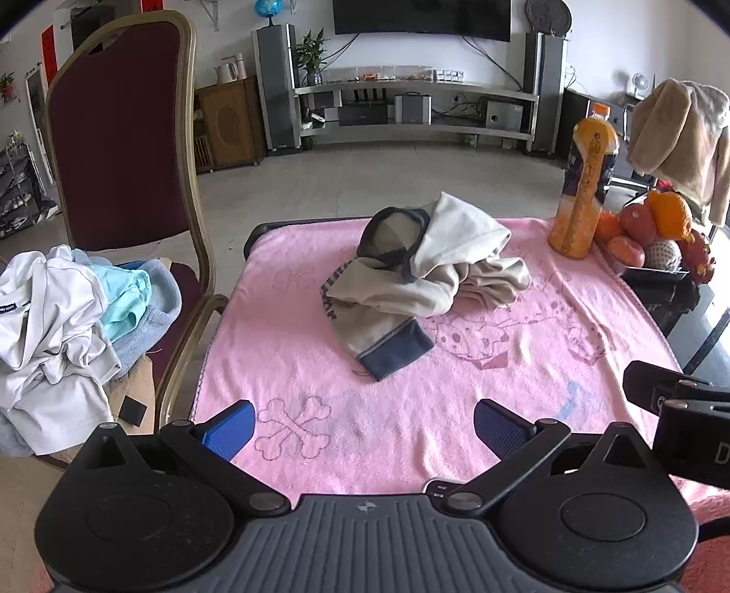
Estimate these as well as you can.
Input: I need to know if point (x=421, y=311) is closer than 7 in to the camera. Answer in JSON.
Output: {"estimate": false}
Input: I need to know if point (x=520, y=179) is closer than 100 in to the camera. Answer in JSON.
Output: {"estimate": true}
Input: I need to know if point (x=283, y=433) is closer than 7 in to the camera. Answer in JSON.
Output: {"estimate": false}
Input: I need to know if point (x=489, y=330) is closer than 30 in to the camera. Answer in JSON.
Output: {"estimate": true}
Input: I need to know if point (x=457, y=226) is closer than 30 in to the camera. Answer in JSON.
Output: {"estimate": true}
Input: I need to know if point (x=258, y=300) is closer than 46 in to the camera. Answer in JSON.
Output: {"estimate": true}
